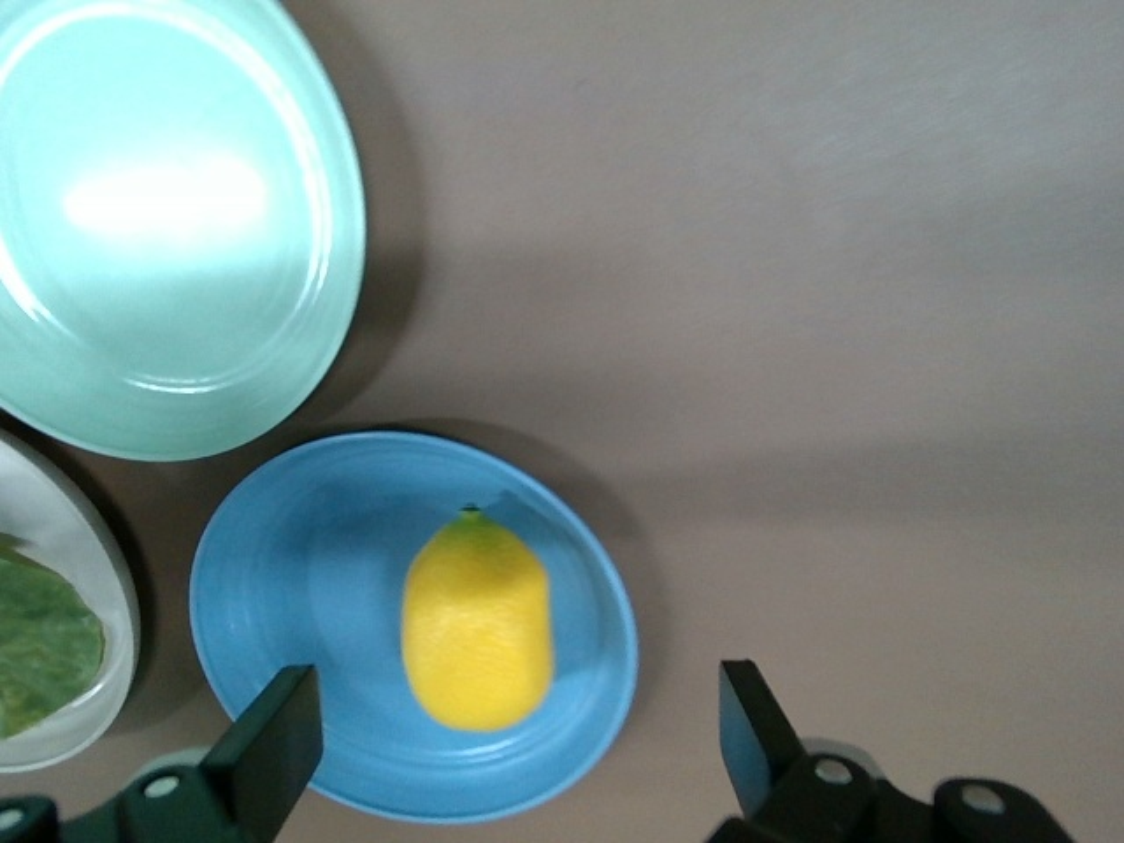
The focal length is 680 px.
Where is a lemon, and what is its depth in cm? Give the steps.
Position in the image: (478, 645)
Edge pixels: (477, 510), (477, 729)
Size in the image = 729 − 510 = 219 px
True size ≈ 8.6 cm
Depth = focal length × true size / size in the image = 680 × 8.6 / 219 = 26.7 cm
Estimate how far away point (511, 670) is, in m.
0.26
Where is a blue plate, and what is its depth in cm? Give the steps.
Position in the image: (309, 545)
Edge pixels: (248, 478), (584, 772)
Size in the image = √((584 − 248)² + (772 − 478)²) = 446 px
True size ≈ 19.5 cm
Depth = focal length × true size / size in the image = 680 × 19.5 / 446 = 29.7 cm
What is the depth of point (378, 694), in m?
0.33
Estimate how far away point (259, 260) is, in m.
0.26
